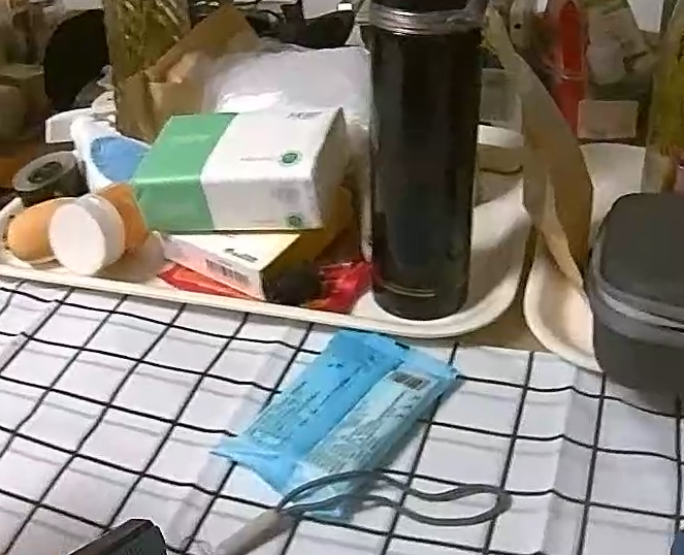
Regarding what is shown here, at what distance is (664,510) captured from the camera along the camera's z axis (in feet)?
1.161

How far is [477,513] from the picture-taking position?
1.210 feet

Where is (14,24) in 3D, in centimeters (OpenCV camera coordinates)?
(-54.8, -42.4, 115.8)

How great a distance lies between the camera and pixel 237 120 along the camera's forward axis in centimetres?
54.7

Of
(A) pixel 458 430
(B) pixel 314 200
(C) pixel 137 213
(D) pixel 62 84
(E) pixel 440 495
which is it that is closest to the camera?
(E) pixel 440 495

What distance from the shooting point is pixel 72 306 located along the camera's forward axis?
536 millimetres

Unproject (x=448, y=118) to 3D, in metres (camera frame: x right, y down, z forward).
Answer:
(0.058, -0.090, 0.426)

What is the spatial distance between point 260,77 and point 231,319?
22.4 cm

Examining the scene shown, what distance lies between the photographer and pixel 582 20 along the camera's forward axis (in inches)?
31.70

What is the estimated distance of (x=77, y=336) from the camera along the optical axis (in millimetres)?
507

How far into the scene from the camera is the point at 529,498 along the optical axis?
371mm

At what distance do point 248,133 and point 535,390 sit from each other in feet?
0.857

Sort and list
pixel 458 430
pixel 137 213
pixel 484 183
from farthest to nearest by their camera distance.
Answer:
pixel 484 183, pixel 137 213, pixel 458 430

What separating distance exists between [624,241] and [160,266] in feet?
1.072

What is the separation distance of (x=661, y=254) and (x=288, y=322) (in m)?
0.240

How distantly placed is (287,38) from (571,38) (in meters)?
0.321

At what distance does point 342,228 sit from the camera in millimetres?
539

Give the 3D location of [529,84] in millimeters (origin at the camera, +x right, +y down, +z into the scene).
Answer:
(117, -124, 471)

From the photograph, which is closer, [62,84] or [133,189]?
[133,189]

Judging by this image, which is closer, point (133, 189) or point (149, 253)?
point (133, 189)

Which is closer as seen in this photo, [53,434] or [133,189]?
[53,434]

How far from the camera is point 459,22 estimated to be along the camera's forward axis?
1.272ft

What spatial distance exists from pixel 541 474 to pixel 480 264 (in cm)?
19.1
